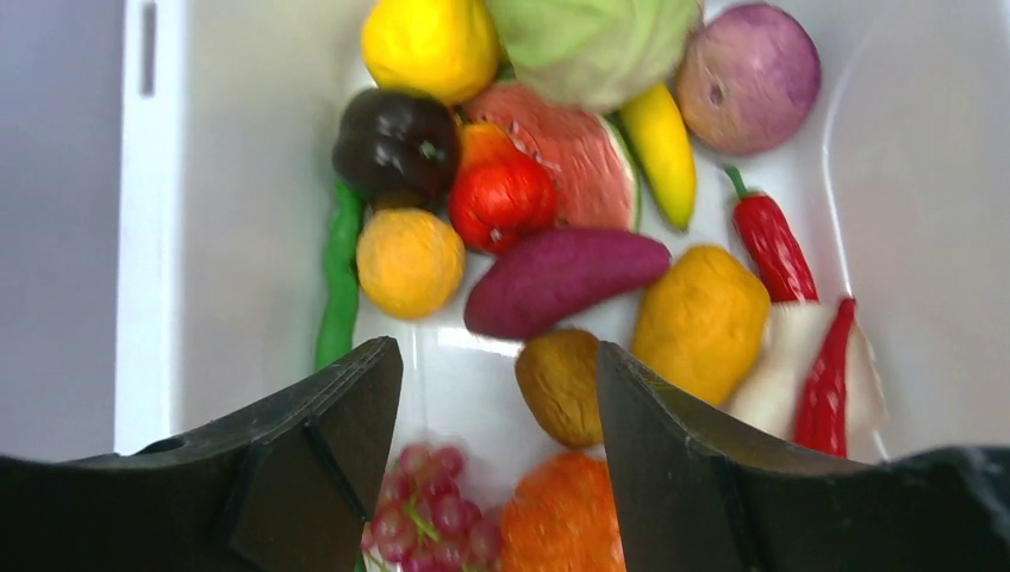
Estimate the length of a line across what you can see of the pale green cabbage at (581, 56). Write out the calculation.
Physical size ≈ 7.8 cm
Edge pixels: (509, 56), (680, 56)
Apparent size = 680 - 509 = 171 px
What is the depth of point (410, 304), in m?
0.266
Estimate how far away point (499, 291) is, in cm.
26.7
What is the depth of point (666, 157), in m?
0.282
